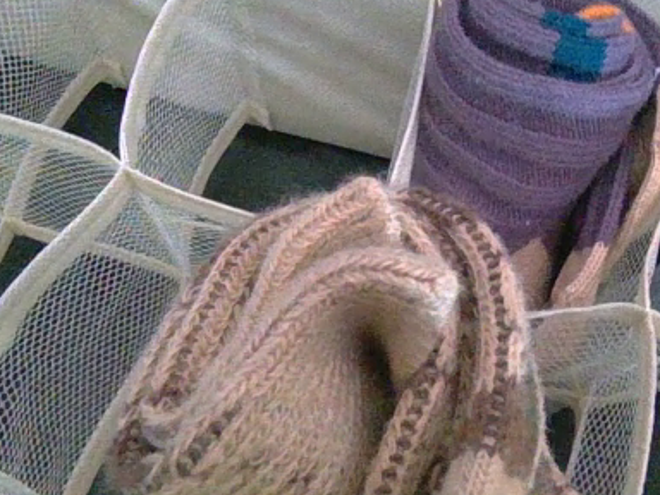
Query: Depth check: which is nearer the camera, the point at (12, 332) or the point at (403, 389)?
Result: the point at (403, 389)
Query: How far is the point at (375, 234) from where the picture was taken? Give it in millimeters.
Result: 72 mm
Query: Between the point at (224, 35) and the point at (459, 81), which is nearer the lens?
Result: the point at (459, 81)
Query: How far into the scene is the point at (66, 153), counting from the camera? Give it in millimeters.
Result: 182 mm
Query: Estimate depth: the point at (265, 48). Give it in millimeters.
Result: 222 mm
